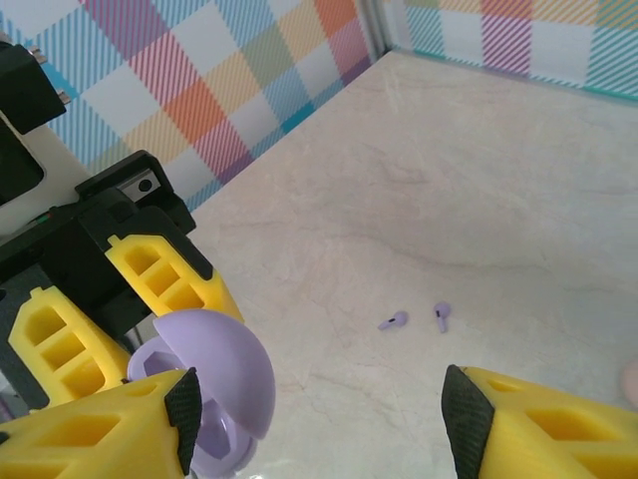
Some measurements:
Between the point at 237,118 and the point at 500,89, what's closest to the camera? Format: JSON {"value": "point at 500,89"}
how far away is the point at 417,161 from the table at 478,200
Give it in mm. Format: JSON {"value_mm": 123}
Checking: how far is the table at 478,200 from my camera right now, in mm? Format: JSON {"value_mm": 513}
How far is the point at 248,284 from where the picture was taken, in mm? Format: JSON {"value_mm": 575}
